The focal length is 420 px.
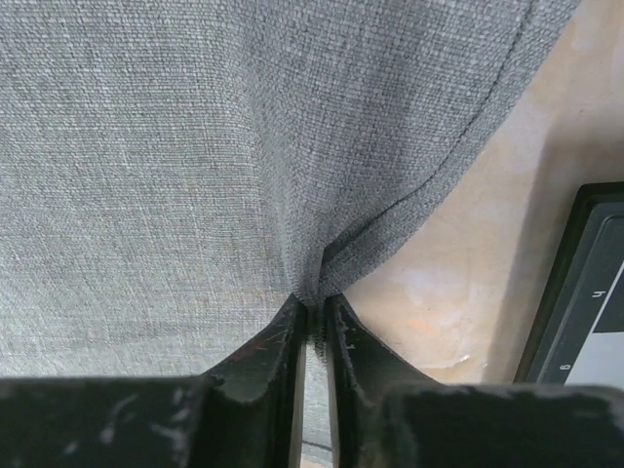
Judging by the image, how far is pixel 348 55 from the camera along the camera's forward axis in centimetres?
9.6

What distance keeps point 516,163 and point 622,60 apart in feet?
0.11

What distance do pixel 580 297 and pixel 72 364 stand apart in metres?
0.19

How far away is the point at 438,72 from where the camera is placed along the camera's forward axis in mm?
97

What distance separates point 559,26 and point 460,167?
0.04 metres

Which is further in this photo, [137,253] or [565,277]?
[137,253]

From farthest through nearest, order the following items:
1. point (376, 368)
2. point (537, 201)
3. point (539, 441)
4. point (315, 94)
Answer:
point (537, 201), point (315, 94), point (376, 368), point (539, 441)

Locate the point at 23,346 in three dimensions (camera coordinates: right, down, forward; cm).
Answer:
(-11.8, 4.6, 17.5)

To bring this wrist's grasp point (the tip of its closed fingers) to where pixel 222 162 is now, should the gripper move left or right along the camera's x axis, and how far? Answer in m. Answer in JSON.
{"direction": "left", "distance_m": 0.026}

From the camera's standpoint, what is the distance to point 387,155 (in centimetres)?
11.1

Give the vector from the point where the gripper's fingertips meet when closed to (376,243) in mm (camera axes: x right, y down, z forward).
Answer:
(18, -19, -20)

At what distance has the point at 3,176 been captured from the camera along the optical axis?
0.403ft

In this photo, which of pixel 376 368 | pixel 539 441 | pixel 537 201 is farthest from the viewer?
pixel 537 201

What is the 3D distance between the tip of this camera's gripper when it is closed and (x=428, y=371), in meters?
0.07

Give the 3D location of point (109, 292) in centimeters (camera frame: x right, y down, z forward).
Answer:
(-7.2, 2.1, 15.2)

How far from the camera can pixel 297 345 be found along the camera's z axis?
9.2cm

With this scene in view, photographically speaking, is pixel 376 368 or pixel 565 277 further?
pixel 565 277

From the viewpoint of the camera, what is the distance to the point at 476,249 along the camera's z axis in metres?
0.13

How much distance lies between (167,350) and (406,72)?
0.453ft

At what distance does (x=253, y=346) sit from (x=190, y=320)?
0.07 m

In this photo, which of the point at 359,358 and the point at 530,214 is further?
the point at 530,214

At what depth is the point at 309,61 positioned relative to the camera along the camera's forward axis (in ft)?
0.32

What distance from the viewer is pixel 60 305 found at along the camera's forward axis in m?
0.16

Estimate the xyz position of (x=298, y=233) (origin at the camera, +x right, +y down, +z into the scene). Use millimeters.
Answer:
(-4, 0, 124)

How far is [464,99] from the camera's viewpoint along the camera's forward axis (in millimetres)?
101

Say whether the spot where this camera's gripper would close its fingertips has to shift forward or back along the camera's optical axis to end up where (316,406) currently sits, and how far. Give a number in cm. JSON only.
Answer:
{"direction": "forward", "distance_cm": 3.5}

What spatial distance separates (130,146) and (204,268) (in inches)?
1.83
